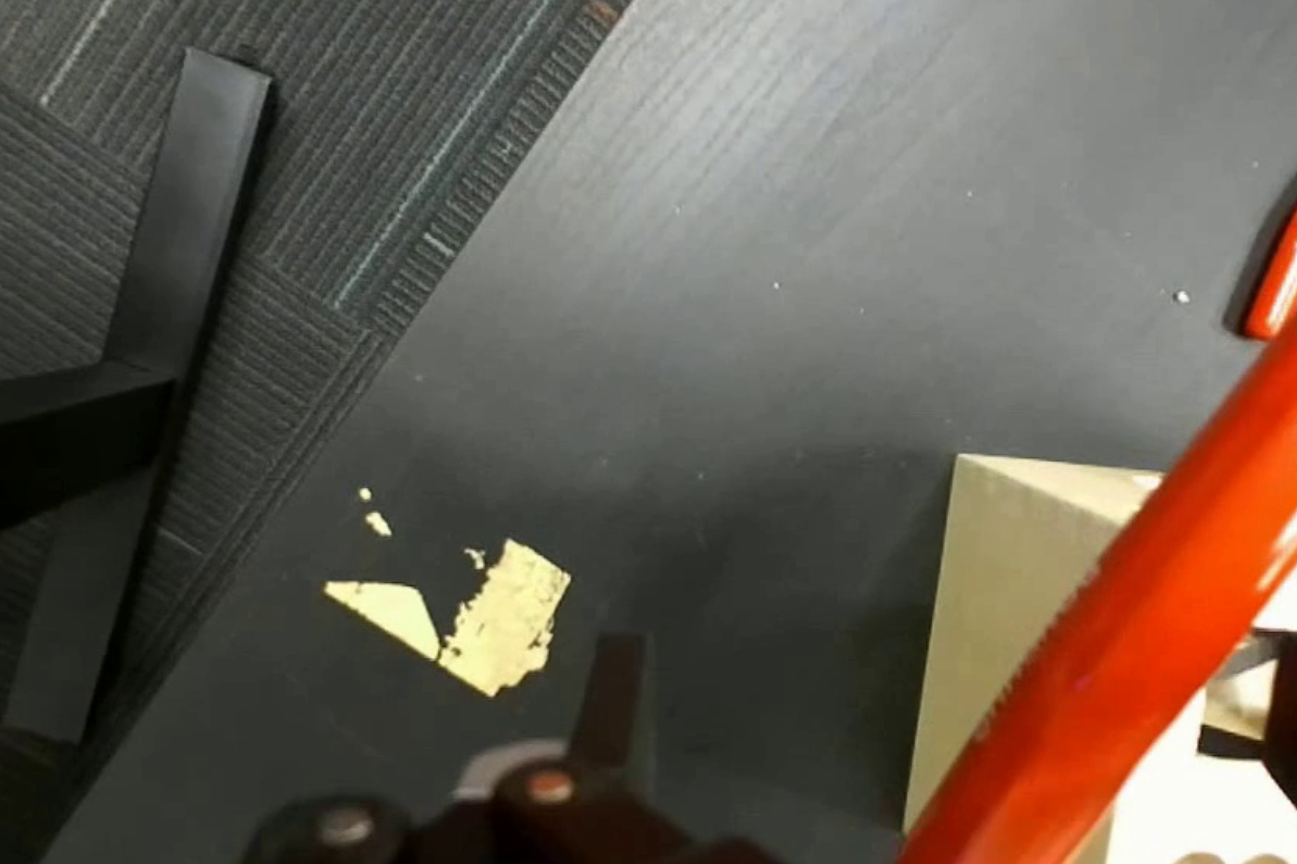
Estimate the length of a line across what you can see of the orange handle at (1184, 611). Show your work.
True span ≈ 1.9 cm
Edges: (1106, 550), (1234, 650)
Span in the image = √((1234 - 1106)² + (650 - 550)²) = 162 px
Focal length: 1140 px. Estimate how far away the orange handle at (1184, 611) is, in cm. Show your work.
Distance = focal length × true span / span in the image = 1140 × 1.9 / 162 = 13.4 cm
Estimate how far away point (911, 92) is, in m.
0.360
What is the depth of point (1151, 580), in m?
0.141
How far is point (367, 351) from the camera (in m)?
1.052
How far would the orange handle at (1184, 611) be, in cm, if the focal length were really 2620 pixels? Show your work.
Distance = focal length × true span / span in the image = 2620 × 1.9 / 162 = 30.7 cm
